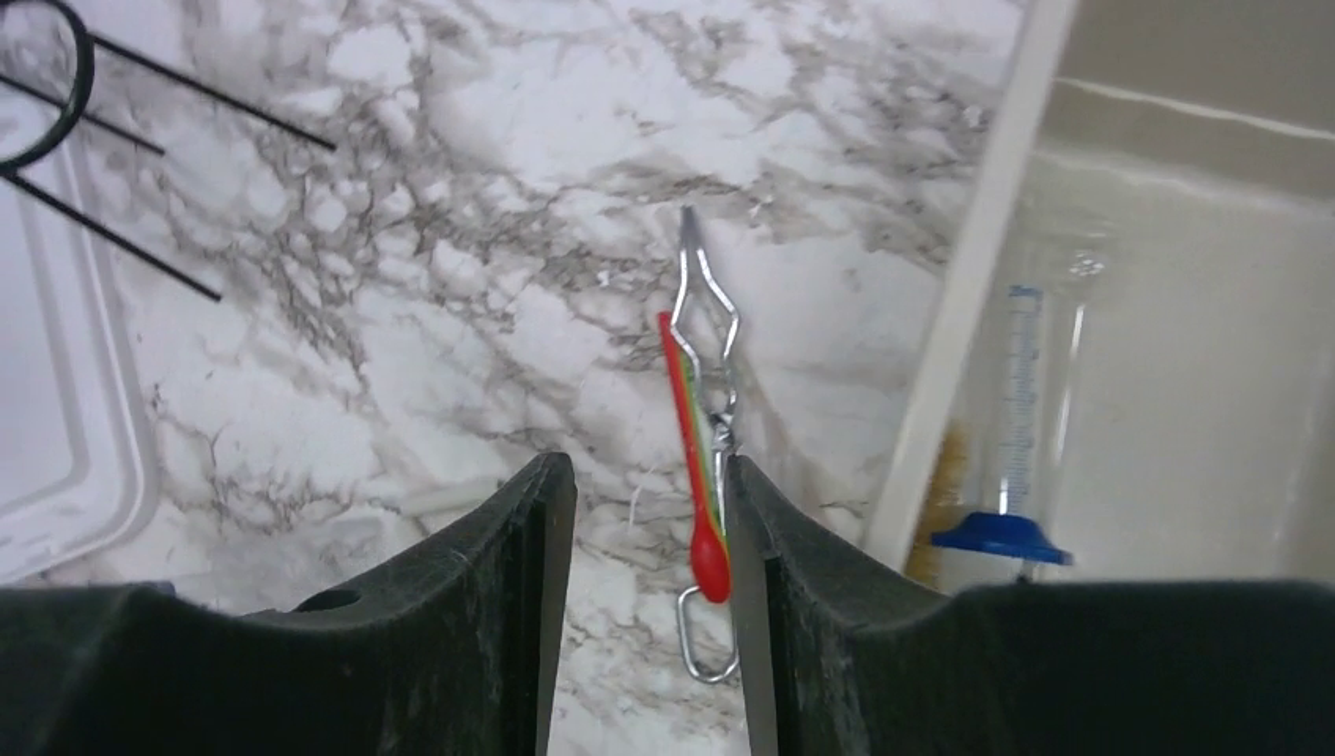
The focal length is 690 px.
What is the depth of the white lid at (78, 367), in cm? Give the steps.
Actual size ~ 19.6 cm
Edge pixels: (78, 226), (78, 555)
Size in the image = 555 - 226 = 329 px
Depth = focal length * actual size / size in the image = 690 * 19.6 / 329 = 41.1 cm
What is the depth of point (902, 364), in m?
0.334
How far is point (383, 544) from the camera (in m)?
0.365
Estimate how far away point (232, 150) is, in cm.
41.1
